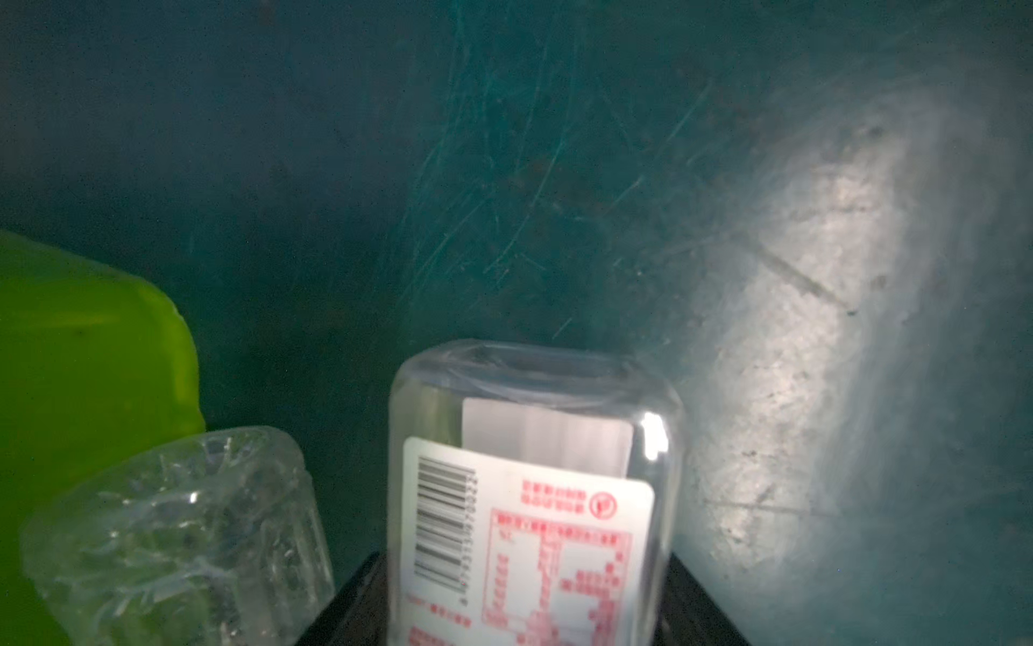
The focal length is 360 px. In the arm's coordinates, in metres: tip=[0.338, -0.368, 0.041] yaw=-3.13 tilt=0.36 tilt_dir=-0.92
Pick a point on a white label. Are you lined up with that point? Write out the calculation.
White label: at (558, 532)
Going straight down, the gripper lands at: (505, 560)
Error right in the image ≈ 0.014 m
Error up in the image ≈ 0.023 m
Image right, in the arm's axes = (cos(yaw), sin(yaw)) = (cos(-3.13), sin(-3.13)) = (-1.000, -0.012)
Image up, in the arm's axes = (-sin(yaw), cos(yaw)) = (0.012, -1.000)
Move = error right × image right + error up × image up = 0.014 × (-1.000, -0.012) + 0.023 × (0.012, -1.000) = (-0.014, -0.023) m
Target = tip + move = (0.338, -0.368) + (-0.014, -0.023) = (0.324, -0.391) m
Distance to move = √((-0.014)² + (-0.023)²) = 0.027 m
Lined up (within 0.02 m)? 0.027 ≥ 0.02, so no
